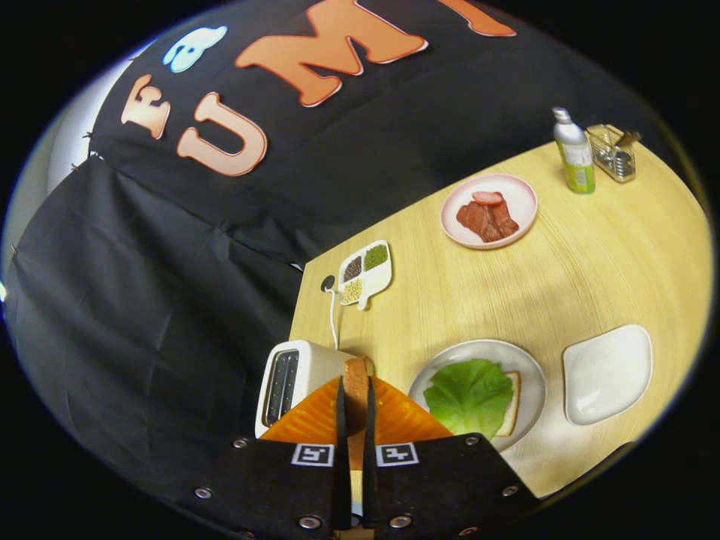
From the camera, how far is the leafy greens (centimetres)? 24.3 centimeters
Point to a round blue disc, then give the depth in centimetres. I can't see the round blue disc here.
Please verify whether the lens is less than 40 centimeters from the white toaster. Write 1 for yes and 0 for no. 1
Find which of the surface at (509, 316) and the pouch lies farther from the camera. I can't tell, because I don't see any pouch.
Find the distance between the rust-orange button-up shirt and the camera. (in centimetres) No rust-orange button-up shirt in view, so I can't say.
